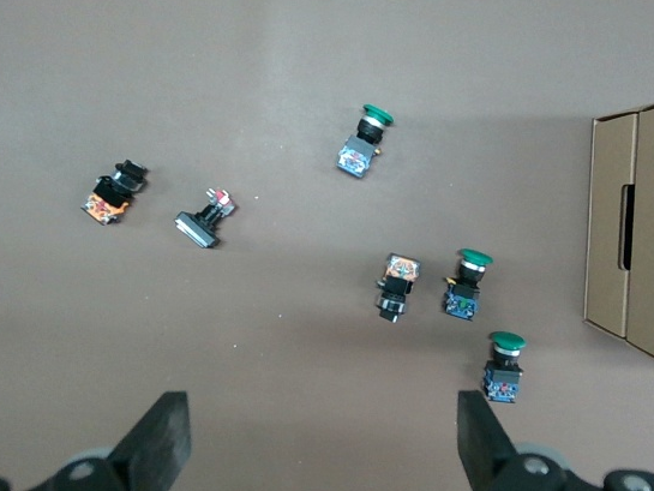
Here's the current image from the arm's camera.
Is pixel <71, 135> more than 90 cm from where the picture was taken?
no
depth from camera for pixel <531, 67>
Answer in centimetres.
51.7
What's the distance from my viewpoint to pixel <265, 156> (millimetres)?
544
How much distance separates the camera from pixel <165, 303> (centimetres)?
57.0
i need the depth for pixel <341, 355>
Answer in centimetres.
56.7
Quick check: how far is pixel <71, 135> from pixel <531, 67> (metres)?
0.539
